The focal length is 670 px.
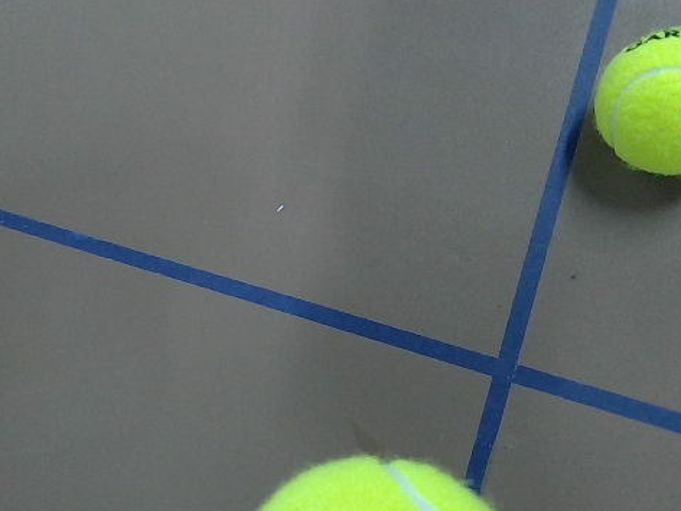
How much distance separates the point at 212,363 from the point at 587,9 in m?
0.291

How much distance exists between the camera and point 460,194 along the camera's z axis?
371mm

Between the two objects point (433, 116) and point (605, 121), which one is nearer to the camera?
point (605, 121)

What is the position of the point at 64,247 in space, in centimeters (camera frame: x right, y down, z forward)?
(-17.7, -0.5, 42.1)

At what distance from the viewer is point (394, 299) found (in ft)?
1.231

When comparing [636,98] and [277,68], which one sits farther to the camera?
[277,68]

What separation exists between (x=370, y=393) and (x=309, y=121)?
0.161 metres

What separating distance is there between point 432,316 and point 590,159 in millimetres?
120

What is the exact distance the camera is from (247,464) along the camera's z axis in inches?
15.21

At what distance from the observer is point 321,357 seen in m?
0.382

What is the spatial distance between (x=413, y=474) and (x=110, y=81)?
36.7 cm

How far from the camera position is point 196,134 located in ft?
1.333

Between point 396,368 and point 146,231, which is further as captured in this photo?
point 146,231

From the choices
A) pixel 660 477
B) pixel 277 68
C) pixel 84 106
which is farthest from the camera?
pixel 84 106

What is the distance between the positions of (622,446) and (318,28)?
285 mm

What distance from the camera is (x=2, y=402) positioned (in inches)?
16.62

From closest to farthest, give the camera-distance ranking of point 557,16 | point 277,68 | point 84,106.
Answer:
point 557,16 < point 277,68 < point 84,106

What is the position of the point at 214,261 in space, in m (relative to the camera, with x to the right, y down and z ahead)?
(-0.076, 0.004, 0.399)

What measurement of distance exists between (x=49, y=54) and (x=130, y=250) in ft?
0.482

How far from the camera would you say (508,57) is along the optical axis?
0.371 m

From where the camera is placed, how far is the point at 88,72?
0.425 meters

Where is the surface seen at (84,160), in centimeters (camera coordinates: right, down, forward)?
(-16.5, -6.1, 42.1)

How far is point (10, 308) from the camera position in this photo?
42.5 centimetres
